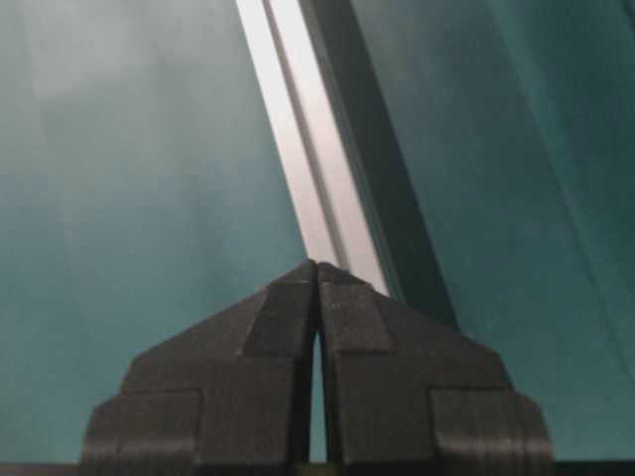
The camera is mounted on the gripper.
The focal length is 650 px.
Given the spot at pixel column 545, row 315 and the spot at pixel column 238, row 83, return the one closer to the camera. the spot at pixel column 545, row 315
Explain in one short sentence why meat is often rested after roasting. Resting lets the juices settle back into the meat so that fewer run out when it is carved.
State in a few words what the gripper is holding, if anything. Nothing visible
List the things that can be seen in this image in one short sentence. There is a dark gripper, a silvery grooved strip, and a teal surface with a dark band beside the strip.
how far between the spot at pixel column 526, row 50 and the rail at column 302, row 149 about 12.8 centimeters
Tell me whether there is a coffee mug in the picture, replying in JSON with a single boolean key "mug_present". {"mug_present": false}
how about the rail at column 302, row 149, is it farther than 40 centimeters from the camera
Answer yes or no. no
